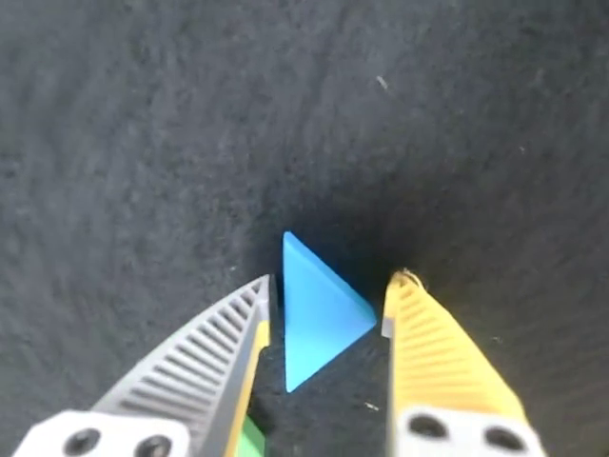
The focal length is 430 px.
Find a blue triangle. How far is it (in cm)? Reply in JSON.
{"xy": [328, 316], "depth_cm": 11.0}
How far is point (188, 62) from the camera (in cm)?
8.9
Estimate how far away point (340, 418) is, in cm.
13.5
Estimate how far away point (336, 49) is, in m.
0.089
